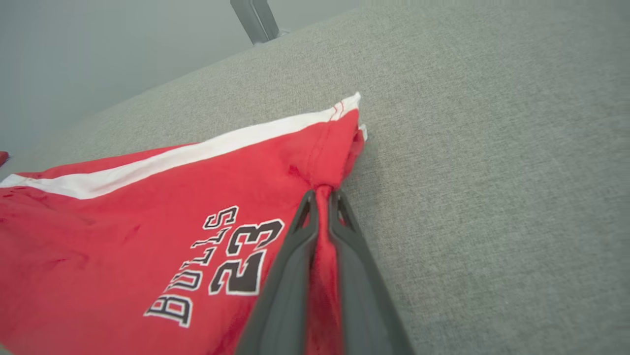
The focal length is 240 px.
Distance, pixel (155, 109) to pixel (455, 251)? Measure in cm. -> 33.8
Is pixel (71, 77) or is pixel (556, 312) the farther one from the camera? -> pixel (71, 77)
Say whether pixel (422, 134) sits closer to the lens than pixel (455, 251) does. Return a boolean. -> False
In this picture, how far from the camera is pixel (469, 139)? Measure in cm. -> 15.3
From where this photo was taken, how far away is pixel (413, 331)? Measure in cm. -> 11.5
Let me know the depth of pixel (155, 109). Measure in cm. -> 29.3
